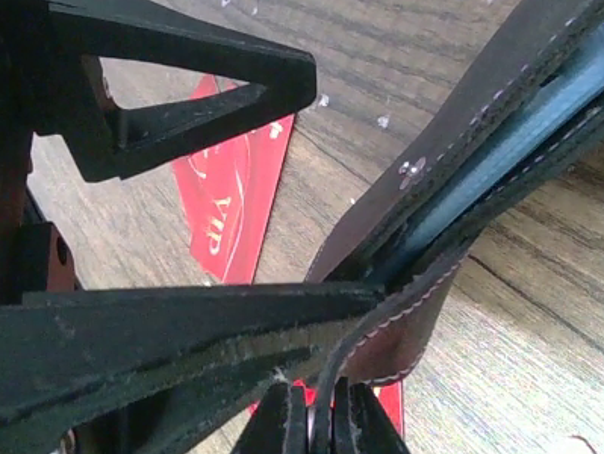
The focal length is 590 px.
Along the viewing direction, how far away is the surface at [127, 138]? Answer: Close to 17.2 centimeters.
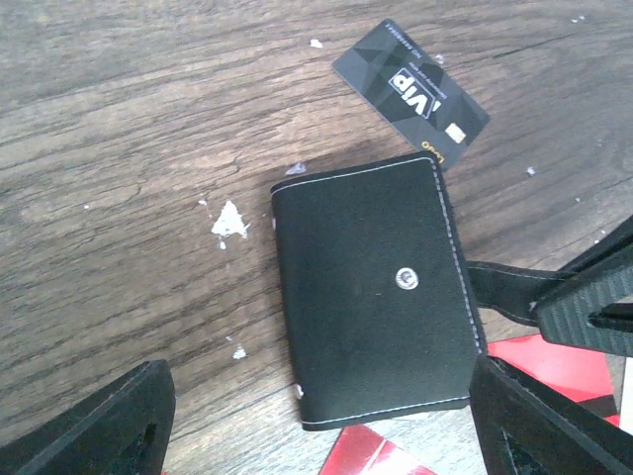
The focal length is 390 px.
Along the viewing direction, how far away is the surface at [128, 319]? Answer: Close to 15.9 centimeters.
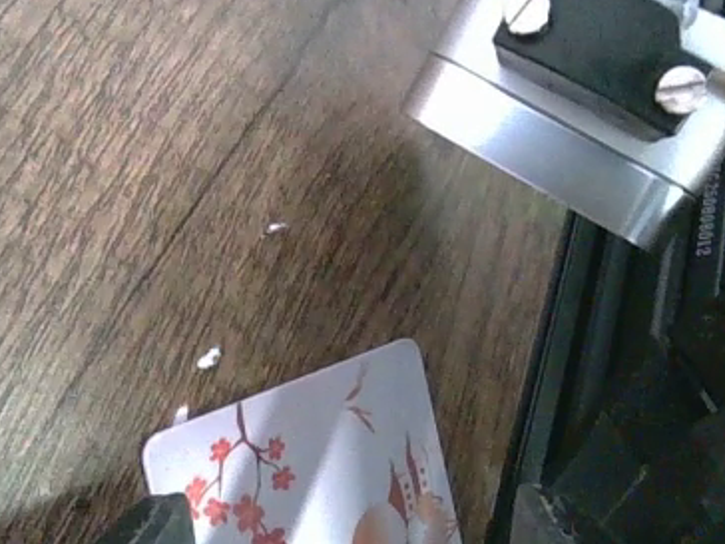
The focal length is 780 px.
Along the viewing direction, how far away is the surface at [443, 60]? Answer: Close to 10.0 centimeters.
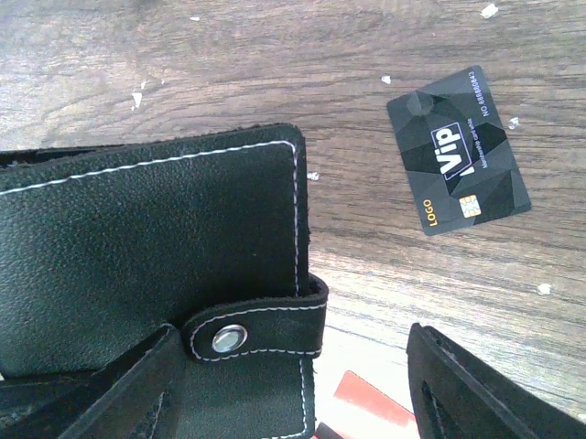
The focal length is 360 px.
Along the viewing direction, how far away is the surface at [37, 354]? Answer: Close to 8.2 centimeters.
